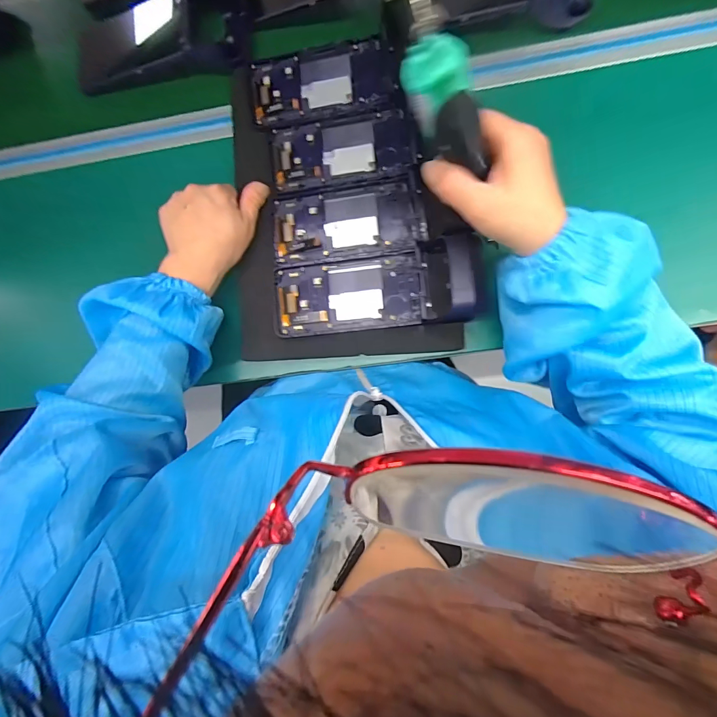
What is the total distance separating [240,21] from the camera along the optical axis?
0.45 meters

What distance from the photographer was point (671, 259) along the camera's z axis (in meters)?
0.83

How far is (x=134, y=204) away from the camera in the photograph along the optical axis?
1.05 metres

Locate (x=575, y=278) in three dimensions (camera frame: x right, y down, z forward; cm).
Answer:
(16.0, -5.9, 28.0)

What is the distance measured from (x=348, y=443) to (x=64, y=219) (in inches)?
38.71

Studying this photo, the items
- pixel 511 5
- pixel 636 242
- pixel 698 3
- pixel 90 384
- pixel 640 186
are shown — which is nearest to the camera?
pixel 636 242

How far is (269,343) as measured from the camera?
41.0 cm

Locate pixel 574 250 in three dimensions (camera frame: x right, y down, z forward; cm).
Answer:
(16.1, -8.1, 28.3)

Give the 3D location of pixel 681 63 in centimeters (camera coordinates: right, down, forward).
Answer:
(58.5, -53.4, 68.7)

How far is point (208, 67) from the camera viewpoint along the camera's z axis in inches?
16.91

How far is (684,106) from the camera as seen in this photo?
716 mm

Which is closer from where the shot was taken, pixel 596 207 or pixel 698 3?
pixel 698 3

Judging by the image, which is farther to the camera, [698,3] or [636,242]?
[698,3]

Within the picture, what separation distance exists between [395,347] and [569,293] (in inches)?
7.16

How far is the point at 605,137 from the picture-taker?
79.2cm

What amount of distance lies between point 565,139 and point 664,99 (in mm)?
169

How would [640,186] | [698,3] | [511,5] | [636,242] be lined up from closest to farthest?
[636,242] < [511,5] < [698,3] < [640,186]

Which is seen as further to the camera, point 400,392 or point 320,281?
point 320,281

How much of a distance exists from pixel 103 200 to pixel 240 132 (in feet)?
2.44

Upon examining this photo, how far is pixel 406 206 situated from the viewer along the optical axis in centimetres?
41.3

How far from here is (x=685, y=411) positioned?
0.923ft

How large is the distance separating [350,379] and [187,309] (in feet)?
0.58

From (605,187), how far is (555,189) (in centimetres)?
71.1
